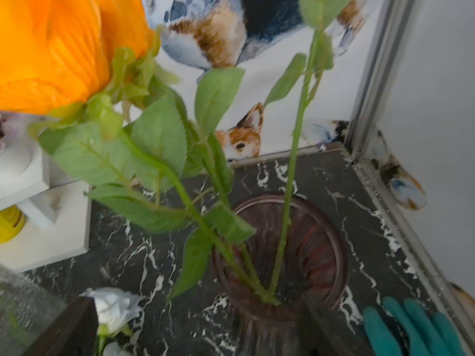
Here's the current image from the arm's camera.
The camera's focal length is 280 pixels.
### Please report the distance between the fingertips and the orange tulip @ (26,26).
12 cm

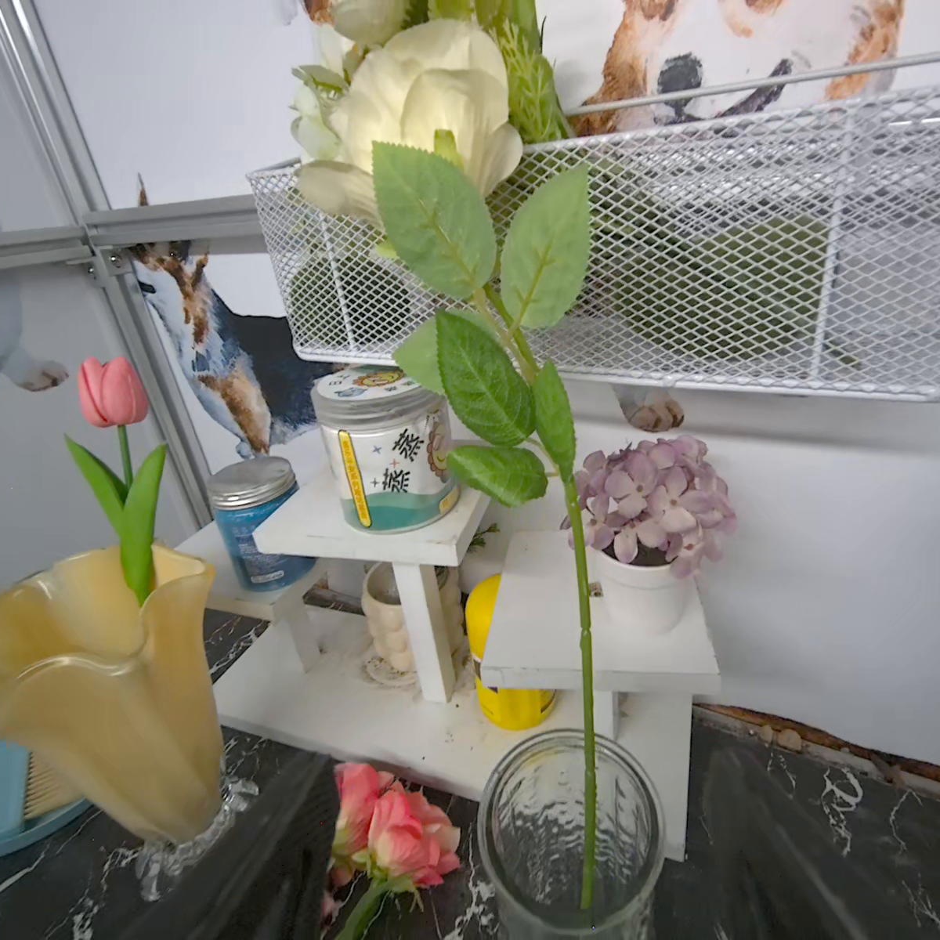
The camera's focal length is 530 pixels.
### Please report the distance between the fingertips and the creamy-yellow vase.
31 cm

